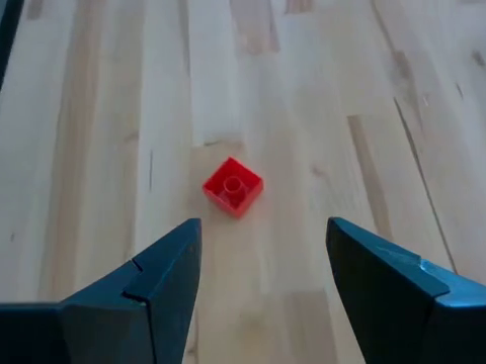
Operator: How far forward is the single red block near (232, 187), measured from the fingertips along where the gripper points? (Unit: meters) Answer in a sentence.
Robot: For the fingertips to be even with the single red block near (232, 187), the arm must advance 0.128 meters.
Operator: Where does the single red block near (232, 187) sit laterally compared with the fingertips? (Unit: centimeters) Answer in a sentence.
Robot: The side offset from the fingertips to the single red block near (232, 187) works out to 1.8 centimeters left.
